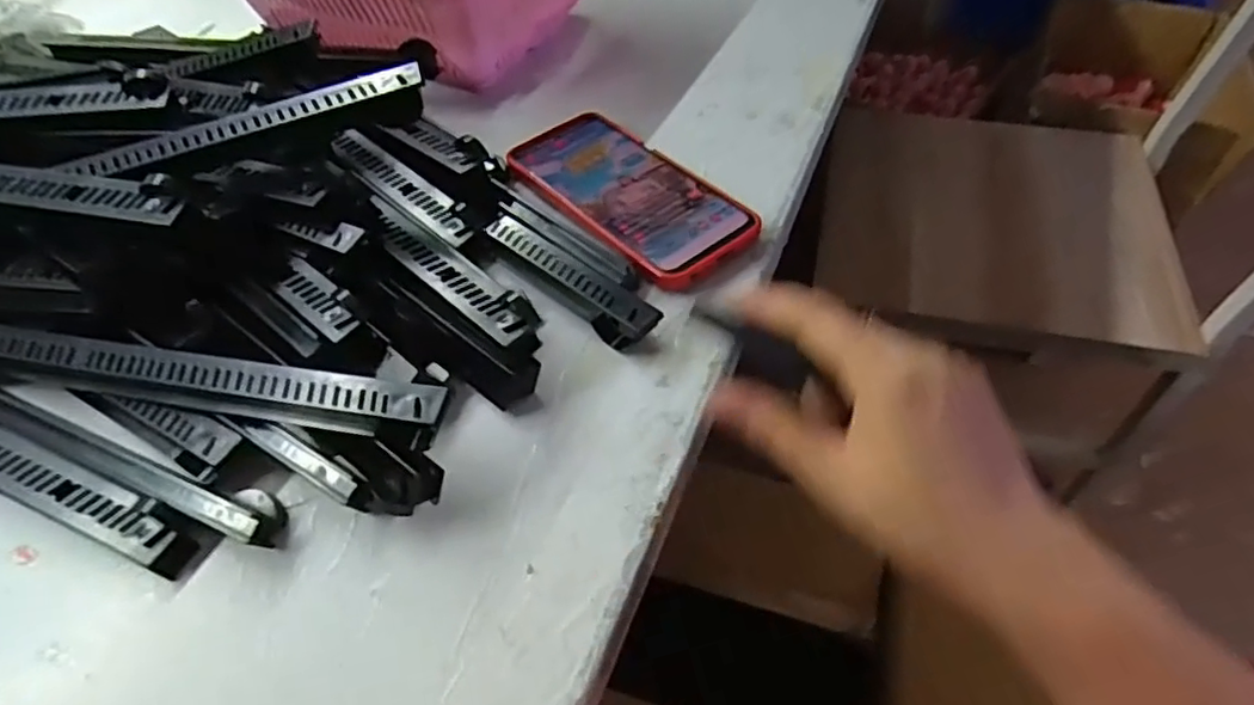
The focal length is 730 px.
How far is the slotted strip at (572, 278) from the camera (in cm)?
40.3
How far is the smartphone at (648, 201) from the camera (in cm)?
45.1
